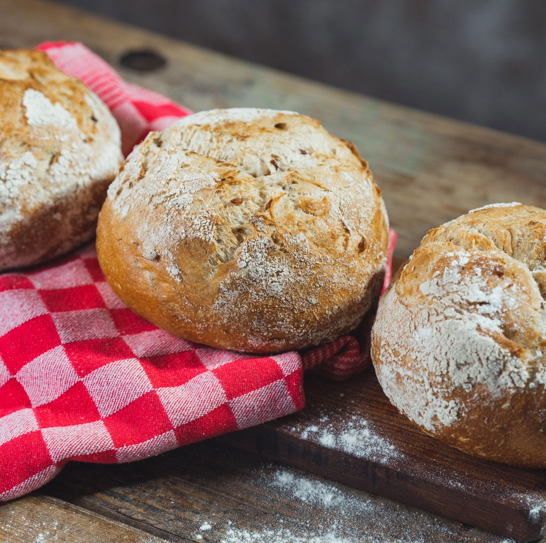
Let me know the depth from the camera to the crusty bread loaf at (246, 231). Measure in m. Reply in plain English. The depth is 0.57 meters.
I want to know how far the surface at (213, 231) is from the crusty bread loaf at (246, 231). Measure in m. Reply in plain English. Best guess: 0.02 meters.
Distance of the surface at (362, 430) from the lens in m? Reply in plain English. The depth is 0.57 meters.
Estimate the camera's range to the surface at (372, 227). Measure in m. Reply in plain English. That's 0.60 meters.
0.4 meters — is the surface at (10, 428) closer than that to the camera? No.
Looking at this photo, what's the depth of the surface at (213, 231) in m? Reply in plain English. 0.56 meters or so.
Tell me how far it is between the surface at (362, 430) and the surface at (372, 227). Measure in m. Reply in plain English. Approximately 0.12 meters.
